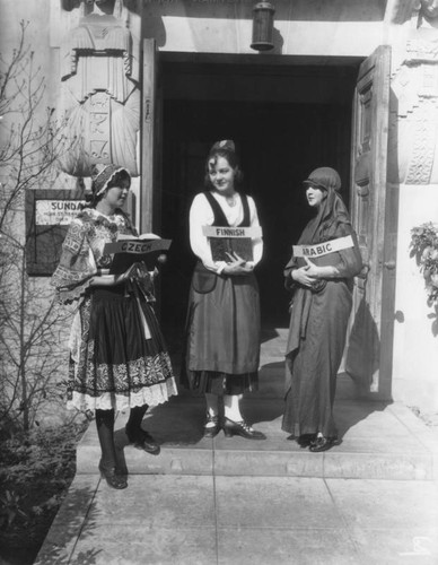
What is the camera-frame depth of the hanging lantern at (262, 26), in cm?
554.3
